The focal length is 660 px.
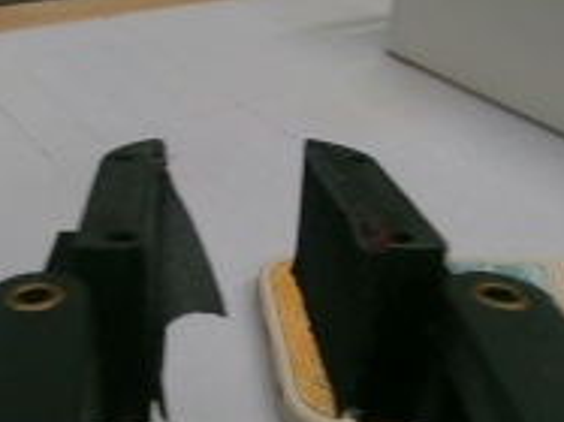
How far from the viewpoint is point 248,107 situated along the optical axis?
378 mm

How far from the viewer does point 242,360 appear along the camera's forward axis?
0.722 feet

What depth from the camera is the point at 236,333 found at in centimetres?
23.0

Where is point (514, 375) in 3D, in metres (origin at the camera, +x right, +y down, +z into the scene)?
(0.022, 0.016, 0.066)

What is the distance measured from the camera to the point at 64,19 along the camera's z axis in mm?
474

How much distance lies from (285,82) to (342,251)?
0.335m

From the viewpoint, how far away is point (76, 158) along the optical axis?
30.5 centimetres

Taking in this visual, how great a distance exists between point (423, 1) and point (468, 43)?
0.133 ft

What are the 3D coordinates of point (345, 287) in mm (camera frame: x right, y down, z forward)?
(8, 10, 90)

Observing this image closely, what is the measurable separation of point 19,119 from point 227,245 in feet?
0.460

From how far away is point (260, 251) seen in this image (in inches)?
10.64

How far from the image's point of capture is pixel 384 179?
100 millimetres

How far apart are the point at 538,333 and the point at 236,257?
0.644 ft

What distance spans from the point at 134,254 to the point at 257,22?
17.61 inches

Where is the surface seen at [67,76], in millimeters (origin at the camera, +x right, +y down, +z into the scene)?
(-126, -79, 374)

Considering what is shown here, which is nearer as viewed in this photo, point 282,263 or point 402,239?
point 402,239

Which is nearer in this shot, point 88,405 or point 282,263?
point 88,405

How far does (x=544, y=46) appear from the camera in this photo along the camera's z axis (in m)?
0.387

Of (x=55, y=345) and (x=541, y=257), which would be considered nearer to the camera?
(x=55, y=345)

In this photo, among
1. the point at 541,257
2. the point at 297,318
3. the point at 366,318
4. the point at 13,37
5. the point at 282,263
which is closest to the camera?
the point at 366,318

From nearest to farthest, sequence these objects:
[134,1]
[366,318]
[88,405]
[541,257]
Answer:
[88,405] < [366,318] < [541,257] < [134,1]

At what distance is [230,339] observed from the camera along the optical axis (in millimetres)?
227
